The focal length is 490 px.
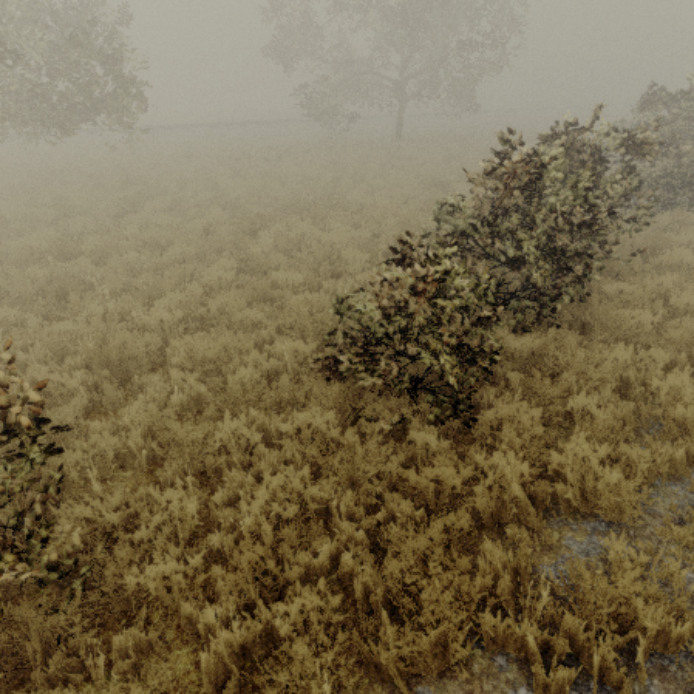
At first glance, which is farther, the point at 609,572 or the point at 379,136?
the point at 379,136

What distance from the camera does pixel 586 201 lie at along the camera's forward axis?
23.4 feet

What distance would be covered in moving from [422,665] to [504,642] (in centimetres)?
62

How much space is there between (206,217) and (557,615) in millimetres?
13342

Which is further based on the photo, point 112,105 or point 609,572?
point 112,105

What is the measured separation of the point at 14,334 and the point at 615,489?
846 cm

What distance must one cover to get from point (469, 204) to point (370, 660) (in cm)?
634

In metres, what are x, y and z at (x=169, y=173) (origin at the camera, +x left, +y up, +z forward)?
(7.66, 7.48, 21.79)

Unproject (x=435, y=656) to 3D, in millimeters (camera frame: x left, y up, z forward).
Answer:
(-614, -2142, 3385)

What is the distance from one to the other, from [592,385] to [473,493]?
2526mm

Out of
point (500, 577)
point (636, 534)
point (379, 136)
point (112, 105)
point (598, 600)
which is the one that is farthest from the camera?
point (379, 136)

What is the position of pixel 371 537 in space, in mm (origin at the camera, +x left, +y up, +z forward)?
(-235, -1761, 4554)

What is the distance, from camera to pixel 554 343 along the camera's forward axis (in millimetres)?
6692

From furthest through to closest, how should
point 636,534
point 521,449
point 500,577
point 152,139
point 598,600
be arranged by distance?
point 152,139 > point 521,449 > point 636,534 > point 500,577 > point 598,600

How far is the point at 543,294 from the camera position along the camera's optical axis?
7019 mm

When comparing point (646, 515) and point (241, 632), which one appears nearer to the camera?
point (241, 632)

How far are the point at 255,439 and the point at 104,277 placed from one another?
656 cm

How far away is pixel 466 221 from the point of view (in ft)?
24.4

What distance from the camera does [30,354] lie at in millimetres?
7151

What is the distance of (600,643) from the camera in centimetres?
319

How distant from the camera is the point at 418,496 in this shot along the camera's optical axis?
5069 millimetres

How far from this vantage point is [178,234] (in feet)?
39.2
